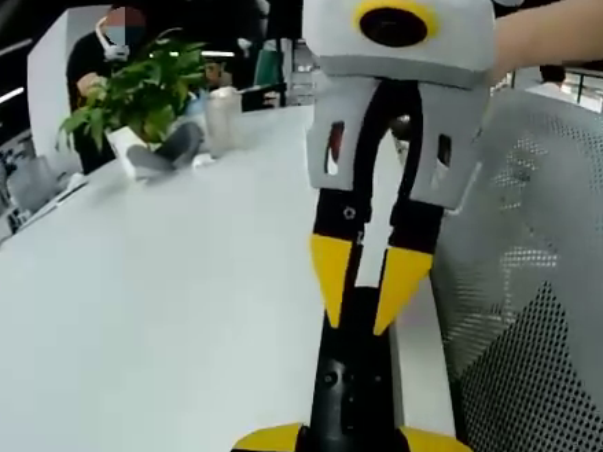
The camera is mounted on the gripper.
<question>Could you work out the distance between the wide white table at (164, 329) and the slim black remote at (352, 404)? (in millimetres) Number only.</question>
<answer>146</answer>
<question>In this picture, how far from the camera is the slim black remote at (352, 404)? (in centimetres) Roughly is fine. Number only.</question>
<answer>11</answer>
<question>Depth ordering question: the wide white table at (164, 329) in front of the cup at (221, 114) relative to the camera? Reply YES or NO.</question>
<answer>YES</answer>
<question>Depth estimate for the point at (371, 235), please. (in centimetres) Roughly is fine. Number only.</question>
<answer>26</answer>
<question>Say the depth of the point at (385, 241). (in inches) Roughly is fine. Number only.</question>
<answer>10</answer>
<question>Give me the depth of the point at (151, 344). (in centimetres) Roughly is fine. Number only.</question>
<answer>17</answer>
